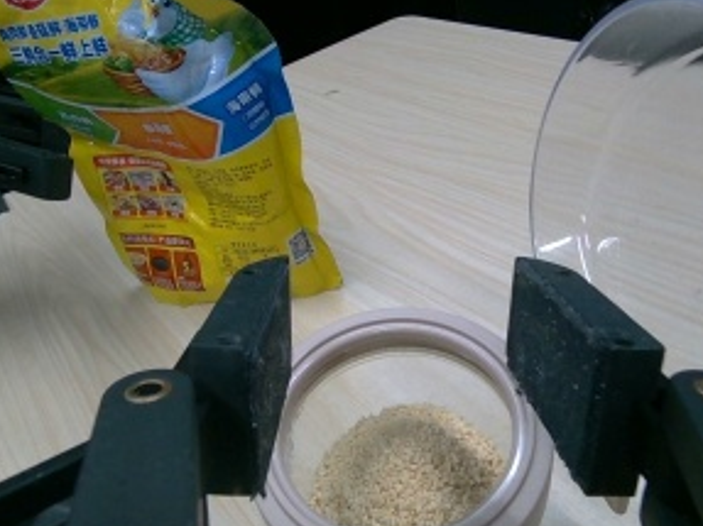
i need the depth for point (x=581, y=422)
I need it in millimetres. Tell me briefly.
It's roughly 74 millimeters from the lens.
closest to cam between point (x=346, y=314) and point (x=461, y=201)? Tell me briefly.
The nearer one is point (x=346, y=314).
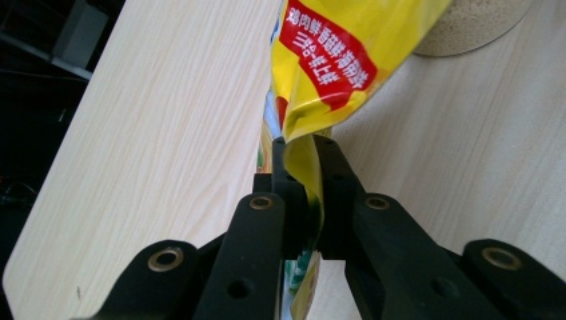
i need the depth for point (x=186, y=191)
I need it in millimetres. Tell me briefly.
It's roughly 270 millimeters from the lens.
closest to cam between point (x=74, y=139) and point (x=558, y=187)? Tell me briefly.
The nearer one is point (x=558, y=187).
